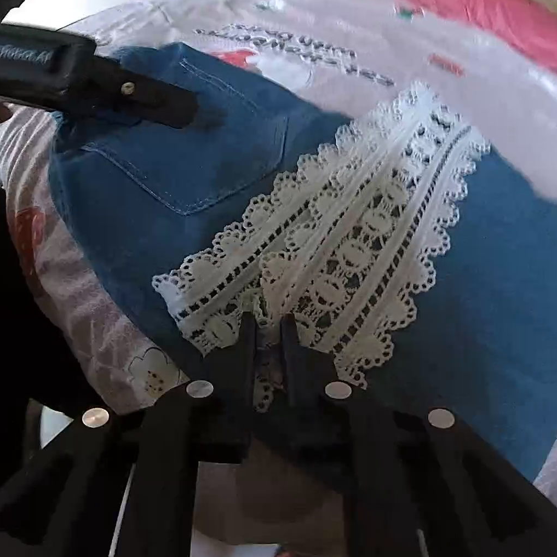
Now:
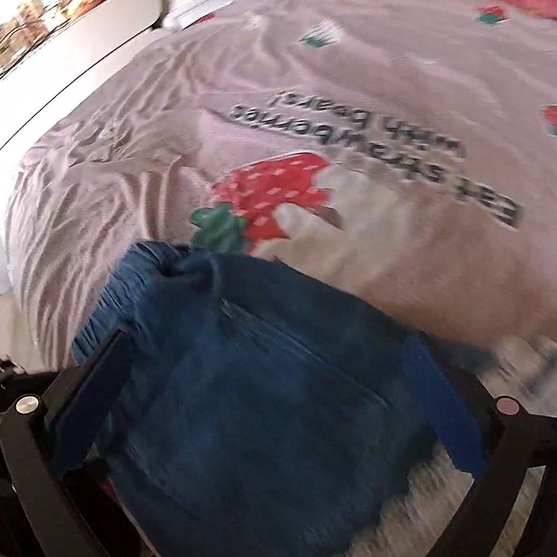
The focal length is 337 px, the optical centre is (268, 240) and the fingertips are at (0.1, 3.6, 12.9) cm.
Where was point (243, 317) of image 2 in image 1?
[193, 68]
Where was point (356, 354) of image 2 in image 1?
[265, 95]
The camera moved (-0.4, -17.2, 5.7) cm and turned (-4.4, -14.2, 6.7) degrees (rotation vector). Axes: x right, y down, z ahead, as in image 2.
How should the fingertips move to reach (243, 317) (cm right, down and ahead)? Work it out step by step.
Match in image 1: (193, 68)
Lens distortion: too large to triangulate
Depth by eye ≈ 15.7 cm
Right of the camera = (x - centre x) × depth / focal length = (243 - 268) × 15.7 / 337 = -1.2 cm
Down from the camera = (y - centre y) × depth / focal length = (317 - 240) × 15.7 / 337 = 3.6 cm
From the fingertips = (right, down, depth) - fingertips = (-1.2, 3.6, 15.7) - (0.1, 3.6, 12.9) = (-1.3, 0.0, 2.8) cm
Between the fingers? no
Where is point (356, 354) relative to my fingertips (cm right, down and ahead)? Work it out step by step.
Match in image 1: (265, 95)
Lens distortion: too large to triangulate
Depth by eye ≈ 14.7 cm
Right of the camera ≈ 4.1 cm
Down from the camera ≈ 5.4 cm
From the fingertips = (right, down, depth) - fingertips = (4.1, 5.4, 14.7) - (0.1, 3.6, 12.9) = (4.0, 1.8, 1.8) cm
Between the fingers? no
